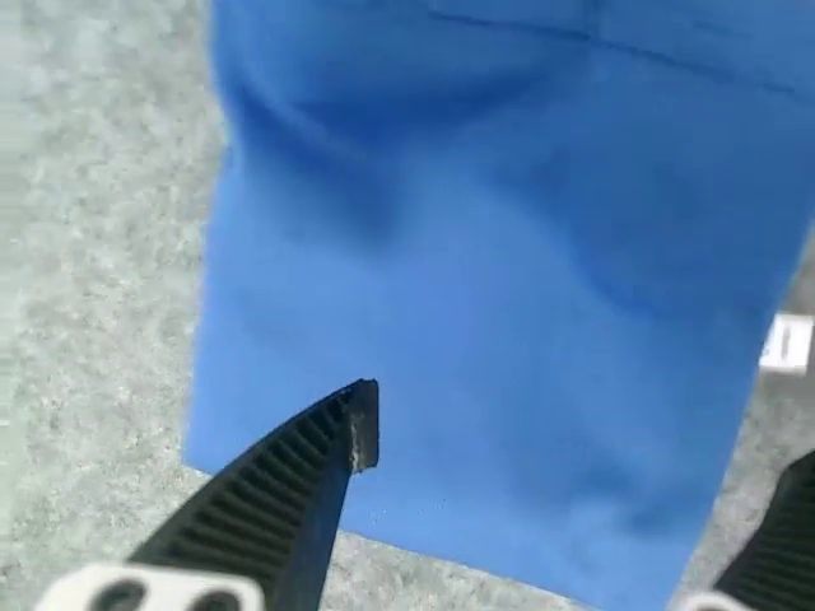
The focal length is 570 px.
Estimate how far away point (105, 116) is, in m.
0.166
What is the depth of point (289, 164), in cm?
16.3
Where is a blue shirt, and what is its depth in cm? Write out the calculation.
Position in the image: (484, 253)
Endpoints: (205, 273), (775, 309)
Span in the image = √((775 − 205)² + (309 − 273)²) = 571 px
True span ≈ 16.5 cm
Distance from the camera = focal length × true span ÷ span in the image = 570 × 16.5 ÷ 571 = 16.5 cm
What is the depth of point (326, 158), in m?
0.161
